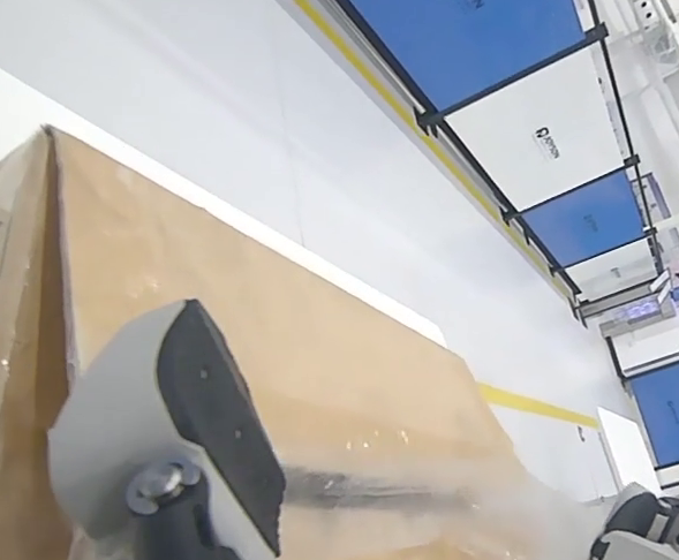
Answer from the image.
depth of the spot at pixel (119, 559): 0.08 m
the spot at pixel (291, 176) depth value: 1.93 m
nearest pick (the spot at pixel (485, 183), the spot at pixel (427, 96)): the spot at pixel (427, 96)
